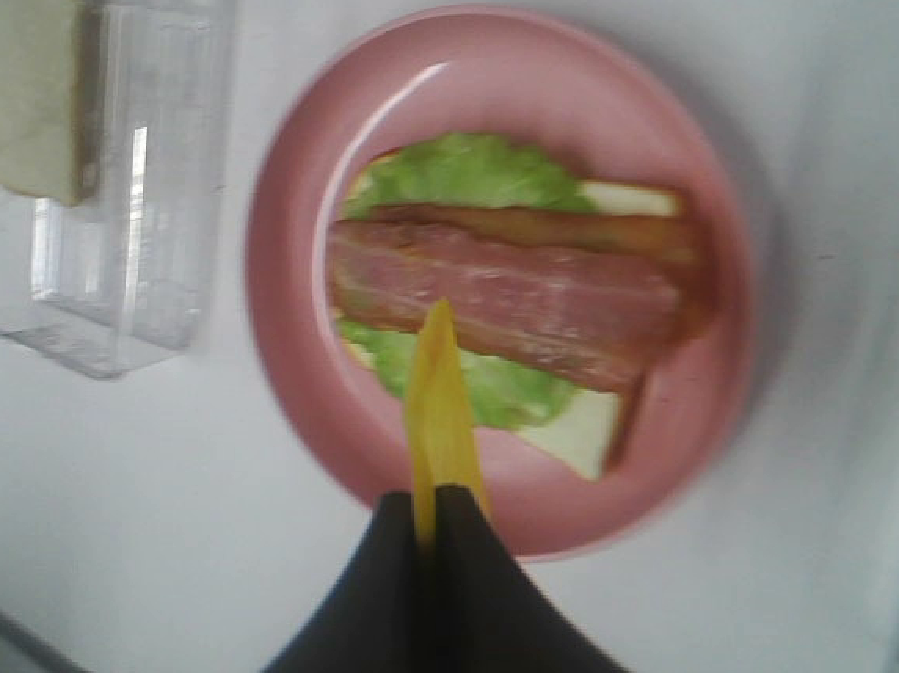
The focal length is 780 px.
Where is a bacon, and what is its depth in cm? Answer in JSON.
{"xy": [590, 317], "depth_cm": 26.8}
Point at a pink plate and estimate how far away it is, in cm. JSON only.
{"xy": [521, 74], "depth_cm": 30.1}
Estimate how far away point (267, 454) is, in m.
0.390
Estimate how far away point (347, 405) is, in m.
0.343
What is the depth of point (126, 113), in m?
0.405
